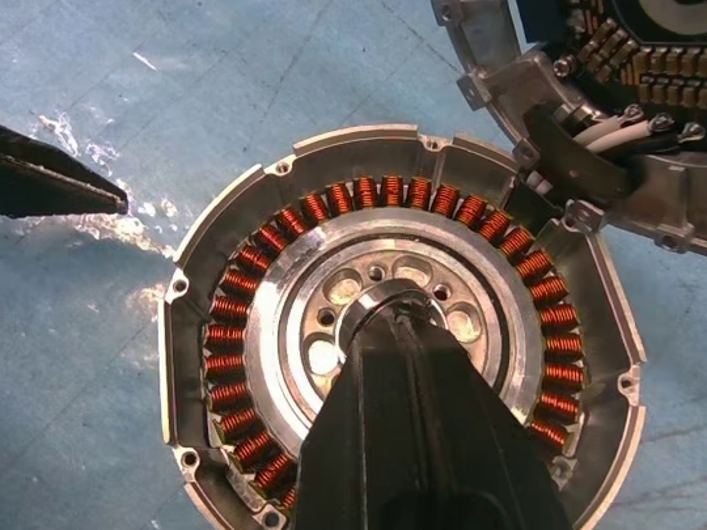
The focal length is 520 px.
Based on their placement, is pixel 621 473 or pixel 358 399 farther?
pixel 621 473

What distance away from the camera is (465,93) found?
4.50 inches

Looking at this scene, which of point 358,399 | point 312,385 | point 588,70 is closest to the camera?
point 358,399

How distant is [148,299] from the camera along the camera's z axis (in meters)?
0.144

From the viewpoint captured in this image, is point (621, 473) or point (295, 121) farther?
point (295, 121)

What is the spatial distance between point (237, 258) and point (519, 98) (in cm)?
7.0

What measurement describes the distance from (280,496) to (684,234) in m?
0.091

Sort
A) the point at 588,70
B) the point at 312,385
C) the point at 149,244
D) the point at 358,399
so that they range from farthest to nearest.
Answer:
the point at 149,244, the point at 312,385, the point at 588,70, the point at 358,399

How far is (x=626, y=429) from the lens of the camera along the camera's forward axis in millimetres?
101

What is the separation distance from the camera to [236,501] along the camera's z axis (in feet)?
0.334

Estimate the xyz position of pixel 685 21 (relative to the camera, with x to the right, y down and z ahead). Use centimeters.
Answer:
(4.7, -3.5, 7.5)

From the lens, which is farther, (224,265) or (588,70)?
(224,265)

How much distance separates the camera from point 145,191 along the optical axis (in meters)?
0.157

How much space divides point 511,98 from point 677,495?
0.333 feet

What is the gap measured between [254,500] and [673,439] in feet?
0.336

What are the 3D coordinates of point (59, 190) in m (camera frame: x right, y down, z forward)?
(-0.070, -0.018, 0.120)

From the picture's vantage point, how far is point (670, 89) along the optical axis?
0.081 metres

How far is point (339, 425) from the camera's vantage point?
0.067 m

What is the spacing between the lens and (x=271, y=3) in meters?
0.184

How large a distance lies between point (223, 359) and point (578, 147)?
0.084 m

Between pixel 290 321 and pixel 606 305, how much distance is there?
68 millimetres

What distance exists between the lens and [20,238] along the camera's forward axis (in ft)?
0.489

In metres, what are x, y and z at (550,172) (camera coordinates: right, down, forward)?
(0.040, -0.019, 0.108)
